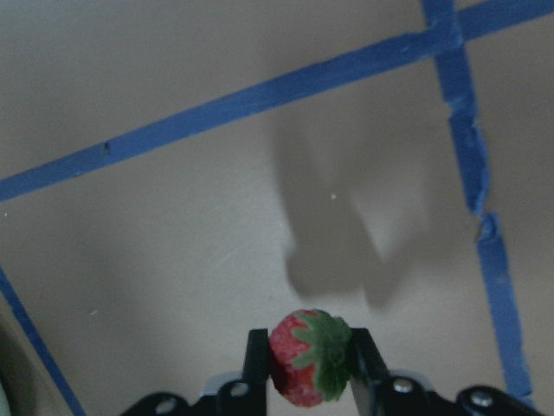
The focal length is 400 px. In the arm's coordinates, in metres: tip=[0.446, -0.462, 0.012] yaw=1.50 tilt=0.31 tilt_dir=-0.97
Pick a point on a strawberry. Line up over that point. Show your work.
Strawberry: pixel (310, 340)
Spot straight below the gripper: (308, 354)
Offset right in the image ≈ 0.004 m
Offset up in the image ≈ 0.021 m
Image right, in the arm's axes = (cos(yaw), sin(yaw)) = (cos(1.50), sin(1.50)) = (0.071, 0.997)
Image up, in the arm's axes = (-sin(yaw), cos(yaw)) = (-0.997, 0.071)
Move = offset right × image right + offset up × image up = 0.004 × (0.071, 0.997) + 0.021 × (-0.997, 0.071) = (-0.021, 0.005) m
New position = tip + move = (0.446, -0.462) + (-0.021, 0.005) = (0.425, -0.457) m
Distance to move = √((-0.021)² + 0.005²) = 0.022 m
Lined up before moving (within 0.02 m)? 0.022 ≥ 0.02, so no
